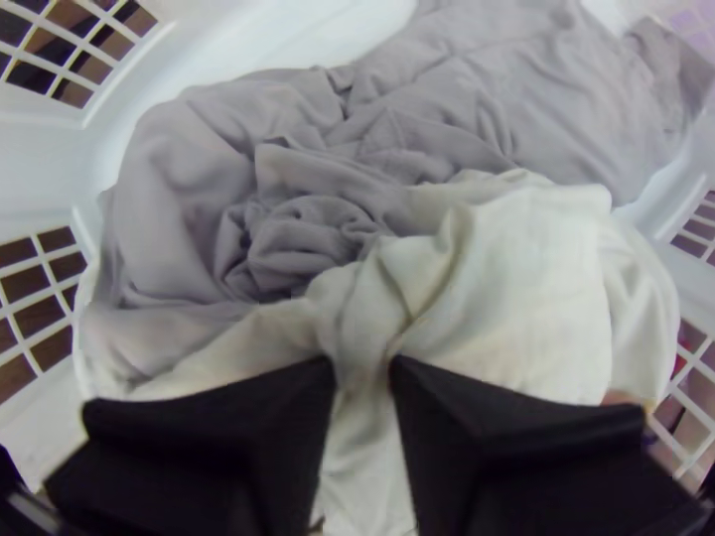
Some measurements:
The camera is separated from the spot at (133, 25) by 0.14 m.
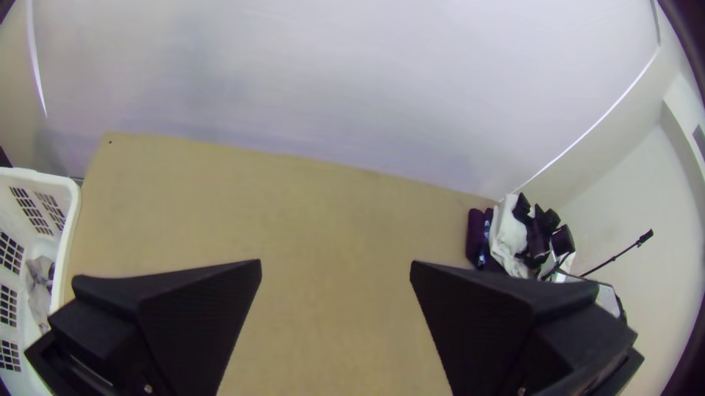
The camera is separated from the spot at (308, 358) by 0.32 m.
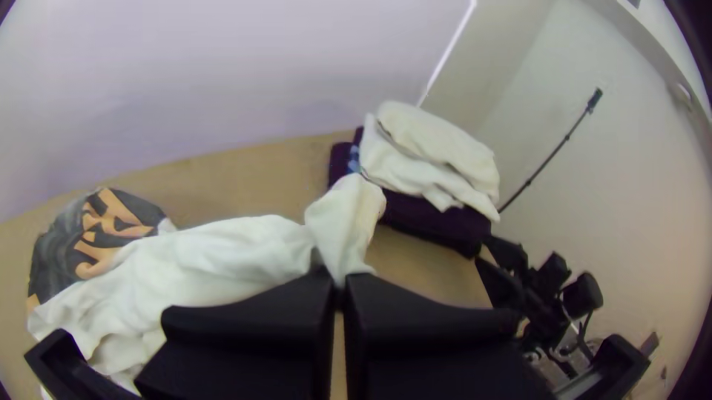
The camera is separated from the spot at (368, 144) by 0.44 m.
